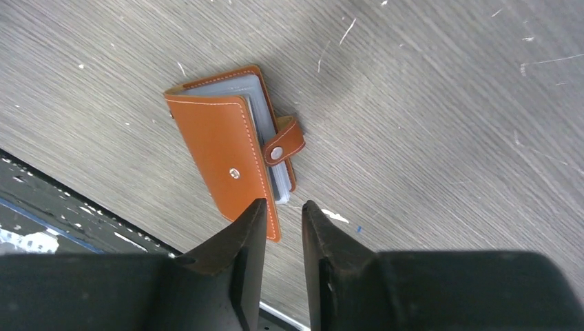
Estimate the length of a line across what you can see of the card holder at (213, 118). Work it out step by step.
True span ≈ 7.6 cm
Opposite edges: (202, 175), (299, 127)
Apparent span = √((299 - 202)² + (175 - 127)²) = 108 px
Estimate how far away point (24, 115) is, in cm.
24.3
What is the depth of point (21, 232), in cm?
32.5
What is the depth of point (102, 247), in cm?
32.8
